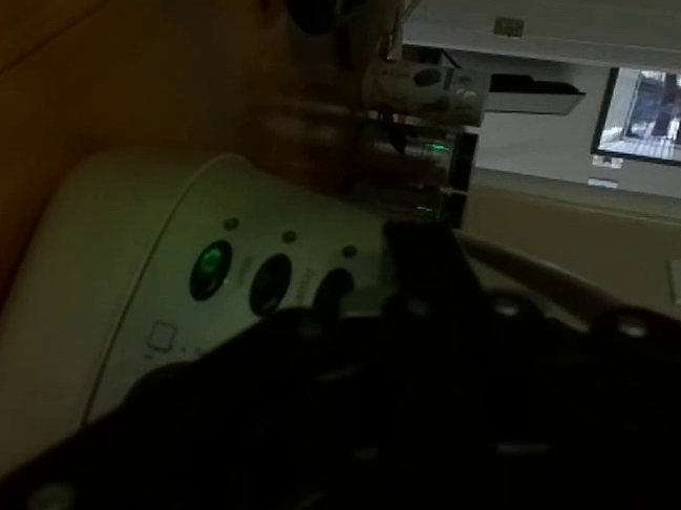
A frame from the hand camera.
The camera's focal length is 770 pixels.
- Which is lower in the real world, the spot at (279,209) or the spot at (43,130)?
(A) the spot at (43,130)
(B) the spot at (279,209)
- (A) the spot at (43,130)
